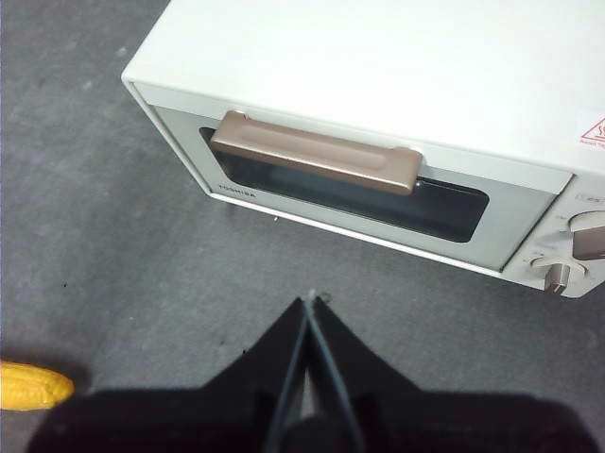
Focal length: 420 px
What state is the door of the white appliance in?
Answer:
Shut
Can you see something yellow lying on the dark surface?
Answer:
Yes, at the left edge.
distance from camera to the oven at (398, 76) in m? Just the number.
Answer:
0.259
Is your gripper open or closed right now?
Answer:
My gripper looks closed, with its fingertips together.
